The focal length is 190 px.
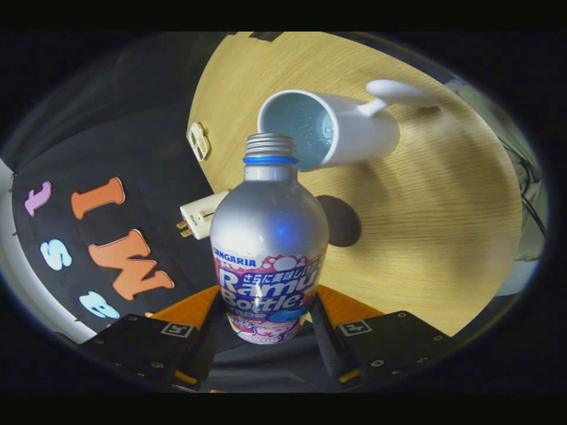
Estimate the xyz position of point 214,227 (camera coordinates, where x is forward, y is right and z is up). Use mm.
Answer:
(92, -34, -9)

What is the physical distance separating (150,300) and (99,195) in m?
0.468

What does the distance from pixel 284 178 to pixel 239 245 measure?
4.3 centimetres

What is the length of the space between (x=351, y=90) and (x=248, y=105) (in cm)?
16.3

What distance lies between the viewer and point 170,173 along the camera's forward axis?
22.17 inches

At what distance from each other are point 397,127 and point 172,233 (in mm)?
664

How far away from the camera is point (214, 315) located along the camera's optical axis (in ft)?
0.314

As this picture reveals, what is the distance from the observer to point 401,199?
0.499 feet

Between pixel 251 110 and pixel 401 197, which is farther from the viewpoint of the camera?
pixel 251 110

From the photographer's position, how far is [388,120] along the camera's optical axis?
0.110 m

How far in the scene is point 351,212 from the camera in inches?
8.05

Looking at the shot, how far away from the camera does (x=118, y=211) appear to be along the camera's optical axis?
1.525 ft

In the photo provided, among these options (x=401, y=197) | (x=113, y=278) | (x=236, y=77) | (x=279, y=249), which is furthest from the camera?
(x=113, y=278)

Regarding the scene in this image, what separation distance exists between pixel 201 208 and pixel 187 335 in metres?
0.347

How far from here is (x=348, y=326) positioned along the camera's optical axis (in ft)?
0.237

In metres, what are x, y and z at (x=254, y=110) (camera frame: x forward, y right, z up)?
(0.240, -0.037, 0.170)

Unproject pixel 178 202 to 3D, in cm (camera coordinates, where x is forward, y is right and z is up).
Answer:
(57.9, -35.0, 4.3)

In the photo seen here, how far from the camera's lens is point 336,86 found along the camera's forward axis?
146 millimetres

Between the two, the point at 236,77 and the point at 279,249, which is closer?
the point at 279,249

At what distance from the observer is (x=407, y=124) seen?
4.45 inches

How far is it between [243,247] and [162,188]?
613mm

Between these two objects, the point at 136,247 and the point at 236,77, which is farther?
the point at 136,247

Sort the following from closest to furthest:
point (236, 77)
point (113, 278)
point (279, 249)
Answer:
point (279, 249) < point (236, 77) < point (113, 278)
